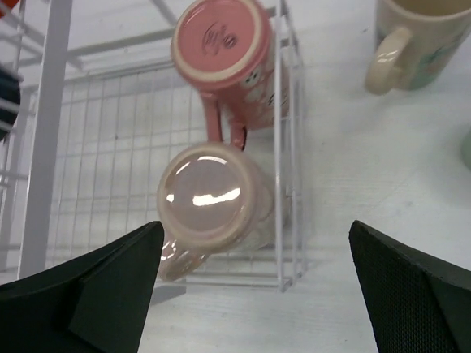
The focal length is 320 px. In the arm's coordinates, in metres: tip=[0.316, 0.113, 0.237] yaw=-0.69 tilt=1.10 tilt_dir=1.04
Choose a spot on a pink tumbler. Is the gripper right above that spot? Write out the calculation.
Pink tumbler: at (222, 42)
Going straight down, the gripper lands at: (314, 237)
Offset right in the picture ≈ -0.048 m
Offset up in the picture ≈ 0.147 m
Picture right, in the arm's axes = (cos(yaw), sin(yaw)) = (cos(-0.69), sin(-0.69)) = (0.771, -0.637)
Picture up, in the arm's axes = (-sin(yaw), cos(yaw)) = (0.637, 0.771)
Move = offset right × picture right + offset up × picture up = -0.048 × (0.771, -0.637) + 0.147 × (0.637, 0.771) = (0.057, 0.144) m
Target = tip + move = (0.316, 0.113) + (0.057, 0.144) = (0.373, 0.257) m
Distance to move = √(0.057² + 0.144²) = 0.155 m
Lined up (within 0.02 m)? 0.155 ≥ 0.02, so no
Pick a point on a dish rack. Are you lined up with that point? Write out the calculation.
Dish rack: at (98, 131)
Going straight down, the gripper lands at: (314, 237)
Offset right in the picture ≈ -0.309 m
Offset up in the picture ≈ 0.153 m
Picture right, in the arm's axes = (cos(yaw), sin(yaw)) = (cos(-0.69), sin(-0.69)) = (0.771, -0.637)
Picture up, in the arm's axes = (-sin(yaw), cos(yaw)) = (0.637, 0.771)
Move = offset right × picture right + offset up × picture up = -0.309 × (0.771, -0.637) + 0.153 × (0.637, 0.771) = (-0.141, 0.315) m
Target = tip + move = (0.316, 0.113) + (-0.141, 0.315) = (0.175, 0.428) m
Distance to move = √((-0.141)² + 0.315²) = 0.345 m
Lined up (within 0.02 m)? 0.345 ≥ 0.02, so no
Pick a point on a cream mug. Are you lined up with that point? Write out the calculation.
Cream mug: at (425, 20)
Going straight down, the gripper lands at: (314, 237)
Offset right in the picture ≈ 0.104 m
Offset up in the picture ≈ 0.156 m
Picture right, in the arm's axes = (cos(yaw), sin(yaw)) = (cos(-0.69), sin(-0.69)) = (0.771, -0.637)
Picture up, in the arm's axes = (-sin(yaw), cos(yaw)) = (0.637, 0.771)
Move = offset right × picture right + offset up × picture up = 0.104 × (0.771, -0.637) + 0.156 × (0.637, 0.771) = (0.180, 0.054) m
Target = tip + move = (0.316, 0.113) + (0.180, 0.054) = (0.496, 0.167) m
Distance to move = √(0.180² + 0.054²) = 0.188 m
Lined up (within 0.02 m)? 0.188 ≥ 0.02, so no
